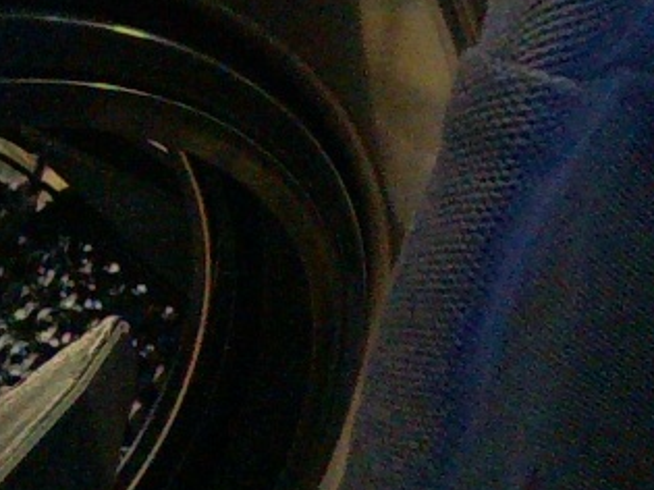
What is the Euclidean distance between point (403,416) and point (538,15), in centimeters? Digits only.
4.6
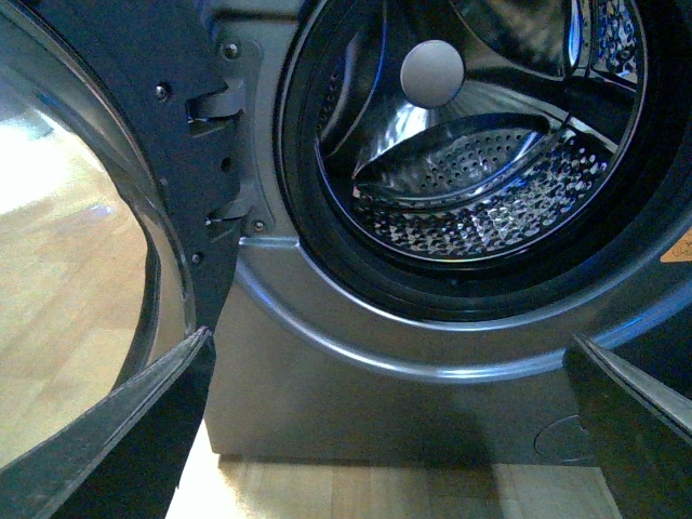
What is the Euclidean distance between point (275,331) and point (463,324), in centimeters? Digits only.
20.4
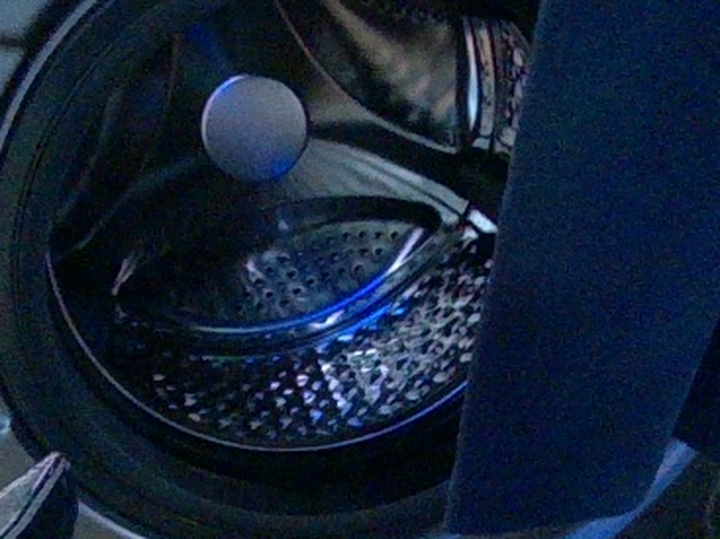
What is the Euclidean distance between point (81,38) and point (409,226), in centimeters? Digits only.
59.1
